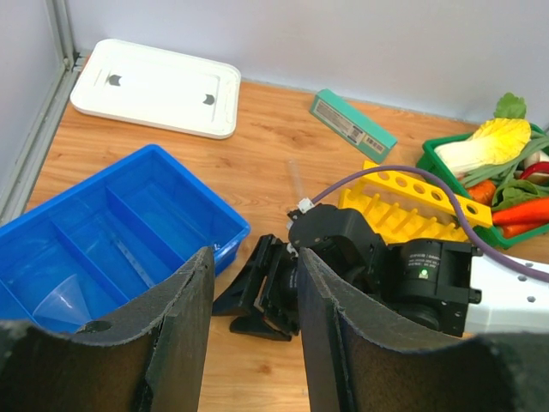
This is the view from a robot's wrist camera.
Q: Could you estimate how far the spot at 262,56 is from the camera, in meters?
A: 0.790 meters
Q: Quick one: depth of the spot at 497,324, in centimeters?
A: 30.2 centimeters
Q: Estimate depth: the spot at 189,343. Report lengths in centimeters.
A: 8.8 centimeters
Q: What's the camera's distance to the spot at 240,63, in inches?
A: 31.5 inches
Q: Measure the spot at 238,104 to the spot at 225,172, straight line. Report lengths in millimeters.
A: 188 millimeters
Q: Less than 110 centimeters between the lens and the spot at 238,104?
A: Yes
